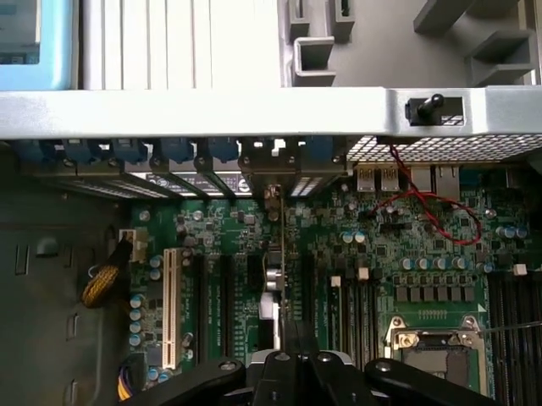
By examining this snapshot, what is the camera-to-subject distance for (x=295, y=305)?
0.254 m

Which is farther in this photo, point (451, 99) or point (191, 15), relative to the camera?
point (191, 15)

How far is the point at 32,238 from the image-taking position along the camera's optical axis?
0.531ft

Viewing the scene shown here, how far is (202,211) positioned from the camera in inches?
10.25

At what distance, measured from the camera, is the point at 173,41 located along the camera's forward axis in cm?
29.2

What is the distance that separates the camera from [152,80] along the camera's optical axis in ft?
0.945

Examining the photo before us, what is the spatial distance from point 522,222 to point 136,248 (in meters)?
0.294

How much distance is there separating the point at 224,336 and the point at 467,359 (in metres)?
0.183

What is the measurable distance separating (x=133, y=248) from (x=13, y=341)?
90 millimetres

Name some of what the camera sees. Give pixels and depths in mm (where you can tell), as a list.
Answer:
- gpu (279, 279): 185 mm
- red wire (436, 216)

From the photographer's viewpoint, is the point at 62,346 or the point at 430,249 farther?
the point at 430,249

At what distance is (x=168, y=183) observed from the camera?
0.197m

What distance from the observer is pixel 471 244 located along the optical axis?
25.8 cm

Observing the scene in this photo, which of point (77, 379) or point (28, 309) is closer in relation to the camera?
point (28, 309)

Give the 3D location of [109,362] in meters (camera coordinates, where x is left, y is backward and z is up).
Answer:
(0.113, -0.233, -0.110)

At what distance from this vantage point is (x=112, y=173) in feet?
0.498

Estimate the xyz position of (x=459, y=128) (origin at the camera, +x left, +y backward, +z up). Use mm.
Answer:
(-64, -112, 26)

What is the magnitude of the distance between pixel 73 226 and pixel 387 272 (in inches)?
8.61
